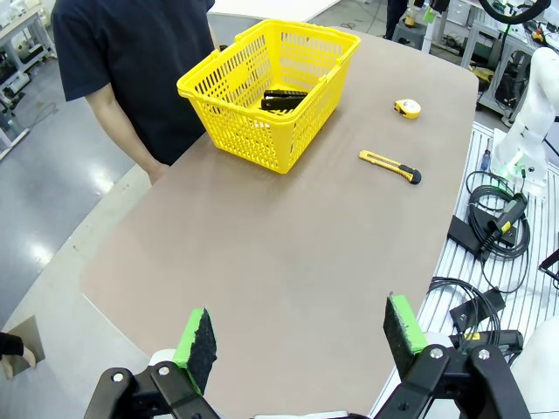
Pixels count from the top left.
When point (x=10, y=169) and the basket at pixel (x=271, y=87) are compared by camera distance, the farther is point (x=10, y=169).
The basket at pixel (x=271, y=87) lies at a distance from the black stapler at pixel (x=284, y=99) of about 86 millimetres.
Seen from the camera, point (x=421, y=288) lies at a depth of 510 millimetres.
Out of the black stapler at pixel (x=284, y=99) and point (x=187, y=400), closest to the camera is point (x=187, y=400).
